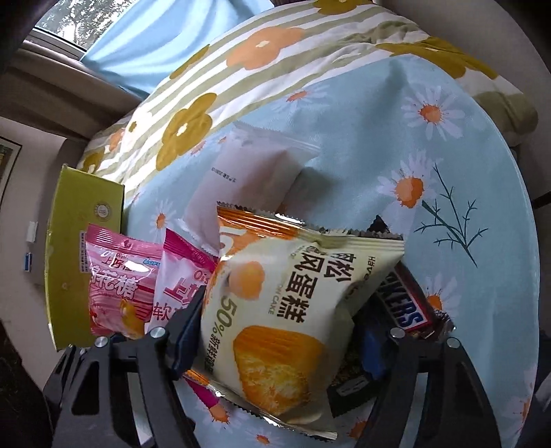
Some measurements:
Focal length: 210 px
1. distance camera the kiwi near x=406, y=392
I don't see any kiwi in this image.
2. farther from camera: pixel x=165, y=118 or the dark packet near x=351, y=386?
pixel x=165, y=118
